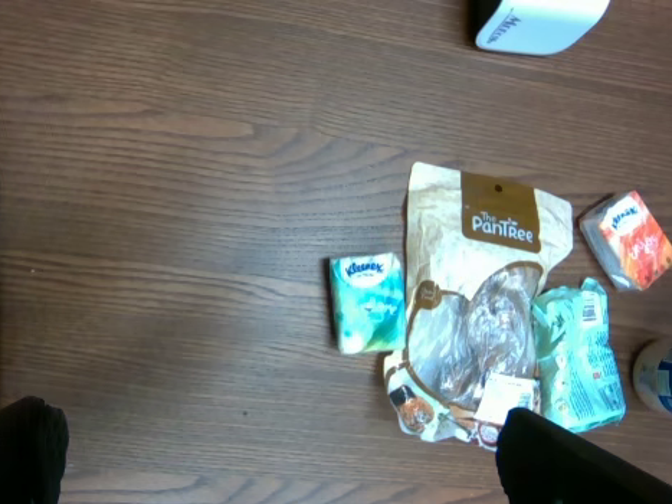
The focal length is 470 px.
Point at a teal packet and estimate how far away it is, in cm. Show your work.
Position in the image: (583, 403)
Edges: (562, 287), (587, 429)
Span in pixels = sqrt((587 - 562)^2 + (429 - 287)^2) = 144 px
Physical span ≈ 11.8 cm
Depth = focal length * physical span / span in pixels = 470 * 11.8 / 144 = 38.5 cm
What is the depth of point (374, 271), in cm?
35.8
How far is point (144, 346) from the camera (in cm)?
36.5
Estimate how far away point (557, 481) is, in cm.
7.7
